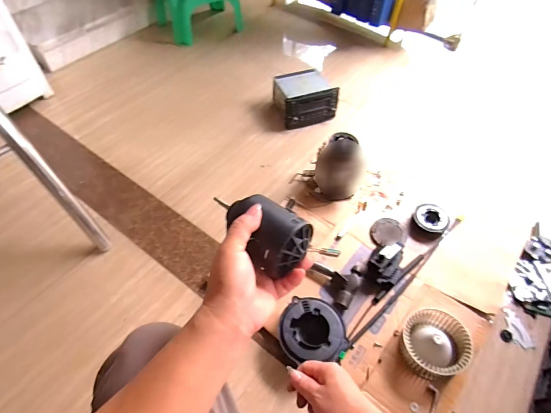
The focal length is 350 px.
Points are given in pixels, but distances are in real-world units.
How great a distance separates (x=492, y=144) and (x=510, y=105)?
27.1cm

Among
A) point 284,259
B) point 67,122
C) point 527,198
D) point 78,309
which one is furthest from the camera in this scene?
point 67,122

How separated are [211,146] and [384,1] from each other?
0.977m

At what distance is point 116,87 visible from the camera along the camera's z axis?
1519 mm

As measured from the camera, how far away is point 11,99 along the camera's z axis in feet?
4.282

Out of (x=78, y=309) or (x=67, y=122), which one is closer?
(x=78, y=309)

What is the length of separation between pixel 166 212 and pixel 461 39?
5.185ft

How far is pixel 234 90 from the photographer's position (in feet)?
4.871

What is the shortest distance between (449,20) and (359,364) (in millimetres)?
1634

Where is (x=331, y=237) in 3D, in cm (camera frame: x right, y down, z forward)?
(16.5, 9.1, 102.5)

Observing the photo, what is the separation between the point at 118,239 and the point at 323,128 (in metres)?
0.814

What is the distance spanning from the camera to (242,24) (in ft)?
5.797

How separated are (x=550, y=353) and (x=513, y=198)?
0.540 m

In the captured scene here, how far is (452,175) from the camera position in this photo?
4.063 feet

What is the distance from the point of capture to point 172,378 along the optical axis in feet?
0.991

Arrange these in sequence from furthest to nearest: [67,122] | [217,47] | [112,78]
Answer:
[217,47] > [112,78] > [67,122]

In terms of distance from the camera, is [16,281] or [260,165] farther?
[260,165]

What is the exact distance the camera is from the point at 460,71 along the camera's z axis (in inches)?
66.43

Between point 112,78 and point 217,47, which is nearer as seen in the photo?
point 112,78

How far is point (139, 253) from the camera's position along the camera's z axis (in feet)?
3.258

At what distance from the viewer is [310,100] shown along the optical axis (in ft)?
4.145

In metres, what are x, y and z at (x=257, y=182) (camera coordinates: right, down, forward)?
(-0.061, -0.081, 1.158)

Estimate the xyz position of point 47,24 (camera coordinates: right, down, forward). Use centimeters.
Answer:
(-104.1, -83.1, 158.6)
